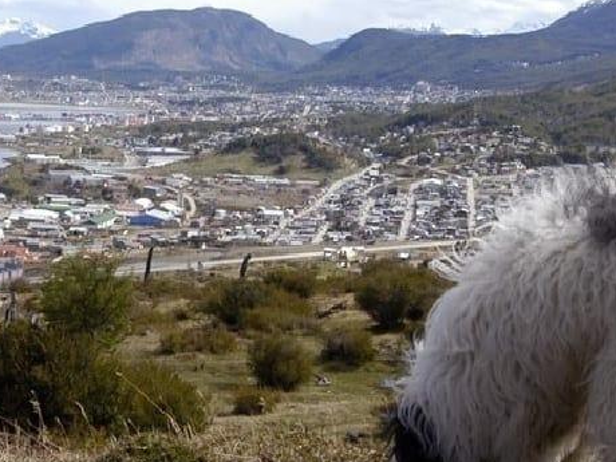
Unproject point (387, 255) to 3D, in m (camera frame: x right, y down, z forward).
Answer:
(2.65, 0.85, 38.37)

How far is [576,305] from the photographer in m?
4.67

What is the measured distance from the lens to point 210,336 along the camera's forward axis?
16435 mm

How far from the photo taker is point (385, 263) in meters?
27.0

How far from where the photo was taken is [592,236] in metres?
4.72

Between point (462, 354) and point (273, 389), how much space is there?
853cm

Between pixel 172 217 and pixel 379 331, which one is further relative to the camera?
pixel 172 217

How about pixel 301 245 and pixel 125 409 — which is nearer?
pixel 125 409

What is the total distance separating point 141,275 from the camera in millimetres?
32437

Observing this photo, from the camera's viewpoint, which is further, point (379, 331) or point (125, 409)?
point (379, 331)

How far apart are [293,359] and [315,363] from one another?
1222mm

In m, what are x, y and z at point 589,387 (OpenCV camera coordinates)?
(1.15, 0.65, 4.73)

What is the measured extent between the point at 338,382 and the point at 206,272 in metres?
19.2

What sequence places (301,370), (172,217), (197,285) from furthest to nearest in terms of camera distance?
1. (172,217)
2. (197,285)
3. (301,370)

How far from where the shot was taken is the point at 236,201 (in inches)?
2841

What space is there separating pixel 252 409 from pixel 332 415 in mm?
1227

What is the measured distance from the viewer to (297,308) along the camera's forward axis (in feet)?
63.5

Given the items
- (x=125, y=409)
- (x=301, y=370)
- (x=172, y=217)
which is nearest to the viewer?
(x=125, y=409)

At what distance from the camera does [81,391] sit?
9818 millimetres

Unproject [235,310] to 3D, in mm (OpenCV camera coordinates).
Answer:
(-1272, 1372, 18904)

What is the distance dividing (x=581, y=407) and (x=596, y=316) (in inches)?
21.1

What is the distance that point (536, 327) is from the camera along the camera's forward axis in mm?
4741

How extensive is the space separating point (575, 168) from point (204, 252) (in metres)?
40.5
